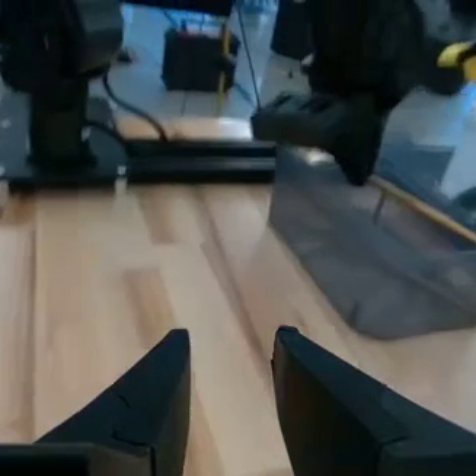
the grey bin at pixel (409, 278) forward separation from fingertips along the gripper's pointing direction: 18.7 cm
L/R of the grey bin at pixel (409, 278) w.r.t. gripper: Right
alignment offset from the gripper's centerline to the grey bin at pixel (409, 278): Right 12.9 cm, down 6.0 cm
